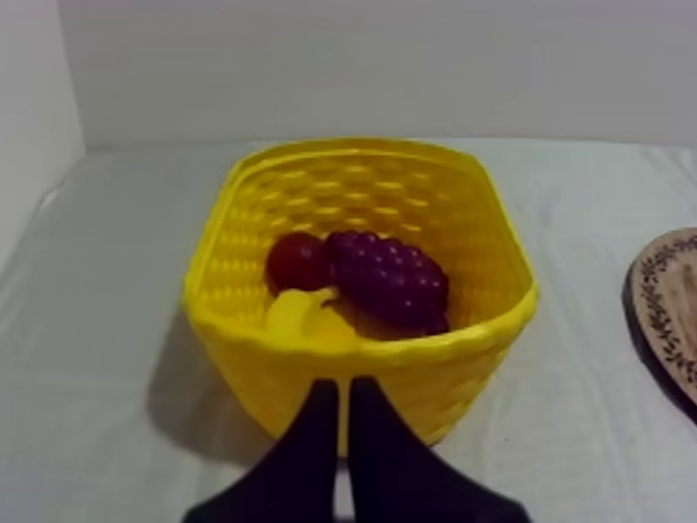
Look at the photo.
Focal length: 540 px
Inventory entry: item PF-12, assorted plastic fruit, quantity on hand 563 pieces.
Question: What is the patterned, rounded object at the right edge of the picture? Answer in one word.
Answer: Plate

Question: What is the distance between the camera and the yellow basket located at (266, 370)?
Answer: 24.8 cm

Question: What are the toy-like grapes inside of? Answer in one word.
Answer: Basket

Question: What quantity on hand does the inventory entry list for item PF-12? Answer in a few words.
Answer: 563 pieces

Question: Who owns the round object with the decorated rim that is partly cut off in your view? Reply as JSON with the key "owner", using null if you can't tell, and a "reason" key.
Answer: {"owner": null, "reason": "The photo doesn't show who owns it."}

